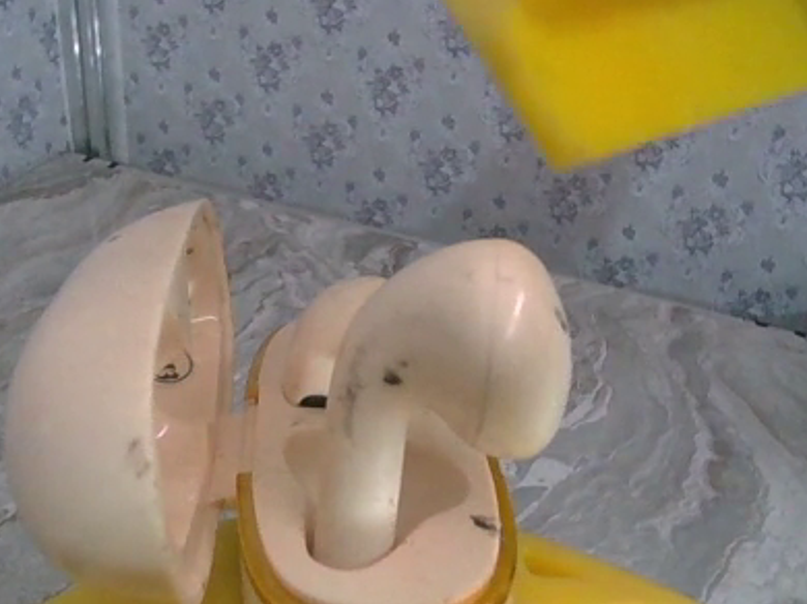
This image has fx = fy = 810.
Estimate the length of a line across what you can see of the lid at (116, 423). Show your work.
Actual size ≈ 3.3 cm
Opposite edges: (99, 585), (138, 223)
Size in pixels = √((138 - 99)² + (585 - 223)²) = 364 px
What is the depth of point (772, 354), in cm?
59.9
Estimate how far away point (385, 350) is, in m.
0.07
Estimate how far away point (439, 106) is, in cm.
69.5
